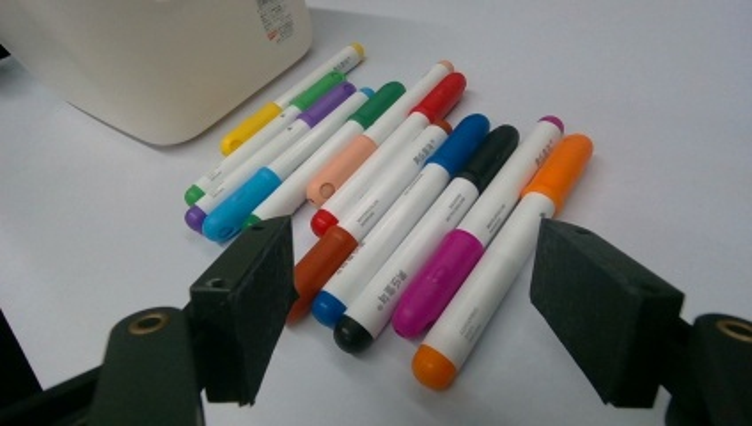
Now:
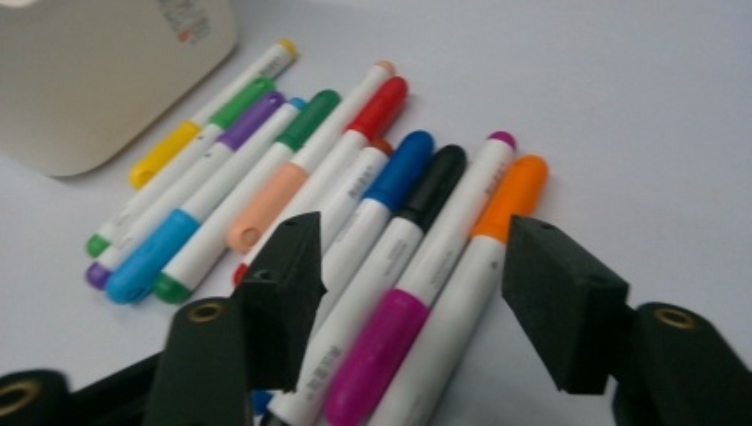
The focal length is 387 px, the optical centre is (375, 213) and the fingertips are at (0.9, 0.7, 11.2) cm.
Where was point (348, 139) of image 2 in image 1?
[413, 119]
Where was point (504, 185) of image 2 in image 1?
[552, 157]
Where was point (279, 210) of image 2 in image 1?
[352, 171]
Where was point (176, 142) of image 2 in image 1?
[261, 119]
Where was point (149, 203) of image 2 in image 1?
[239, 163]
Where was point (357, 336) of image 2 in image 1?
[421, 265]
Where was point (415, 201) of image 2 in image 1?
[473, 166]
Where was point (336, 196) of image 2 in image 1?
[402, 161]
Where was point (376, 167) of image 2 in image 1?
[438, 141]
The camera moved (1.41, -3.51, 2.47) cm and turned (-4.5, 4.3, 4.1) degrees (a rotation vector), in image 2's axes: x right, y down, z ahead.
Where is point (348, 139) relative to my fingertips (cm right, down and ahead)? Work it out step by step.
Same point in image 1: (413, 119)
Lens distortion: small
Corrected for the turn = (413, 119) rotated by (4.5, -4.3, -4.1) degrees = (376, 85)
Disparity in y = 85 − 139 = -54 px
Pixels from centre = 85 − 213 = -128 px
Depth = (focal length × move down − pixels from centre × move ahead) / disparity = (387 × (-3.51) − (-128) × 2.47) / (-54) = (-1358.37 − (-316.16)) / (-54) = -1042.21 / (-54) = 19.3 cm
Right of the camera = (x − centre x) × depth / focal length = (348 − 375) × 19.3 / 387 = -1.3 cm
Down from the camera = (y − centre y) × depth / focal length = (139 − 213) × 19.3 / 387 = -3.7 cm
From the fingertips = (right, down, depth) − fingertips = (-1.3, -3.7, 19.3) − (0.9, 0.7, 11.2) = (-2.2, -4.4, 8.1) cm
Between the fingers? no
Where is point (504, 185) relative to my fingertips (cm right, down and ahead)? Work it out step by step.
Same point in image 1: (552, 157)
Lens distortion: small
Corrected for the turn = (552, 157) rotated by (4.5, -4.3, -4.1) degrees = (515, 116)
Disparity in y = 116 − 185 = -69 px
Pixels from centre = 116 − 213 = -97 px
Depth = (focal length × move down − pixels from centre × move ahead) / disparity = (387 × (-3.51) − (-97) × 2.47) / (-69) = (-1358.37 − (-239.59)) / (-69) = -1118.78 / (-69) = 16.2 cm
Right of the camera = (x − centre x) × depth / focal length = (504 − 375) × 16.2 / 387 = 5.4 cm
Down from the camera = (y − centre y) × depth / focal length = (185 − 213) × 16.2 / 387 = -1.2 cm
From the fingertips = (right, down, depth) − fingertips = (5.4, -1.2, 16.2) − (0.9, 0.7, 11.2) = (4.5, -1.9, 5.0) cm
Between the fingers? no
